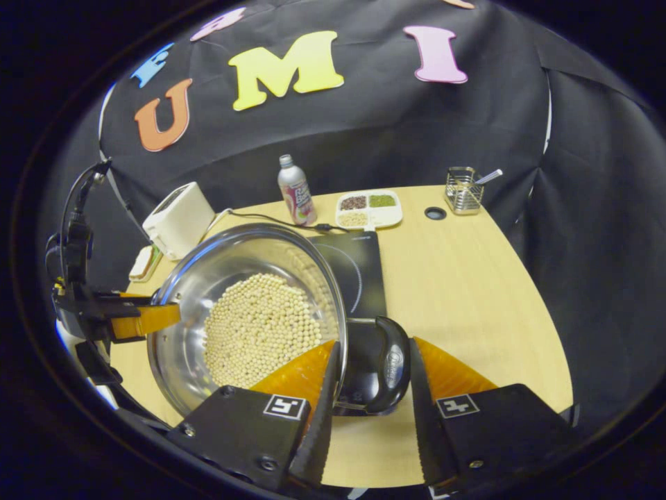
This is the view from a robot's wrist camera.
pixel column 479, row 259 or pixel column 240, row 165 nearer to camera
I'd say pixel column 479, row 259.
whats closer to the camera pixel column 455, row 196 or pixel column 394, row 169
Pixel column 455, row 196 is nearer.
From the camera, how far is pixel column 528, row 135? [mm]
Close to 441 millimetres.
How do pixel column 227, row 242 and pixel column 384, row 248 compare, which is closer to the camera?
Looks like pixel column 227, row 242.
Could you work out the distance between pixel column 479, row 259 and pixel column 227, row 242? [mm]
Looks like 423 millimetres.
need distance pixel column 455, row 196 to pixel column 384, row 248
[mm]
Close to 223 millimetres.
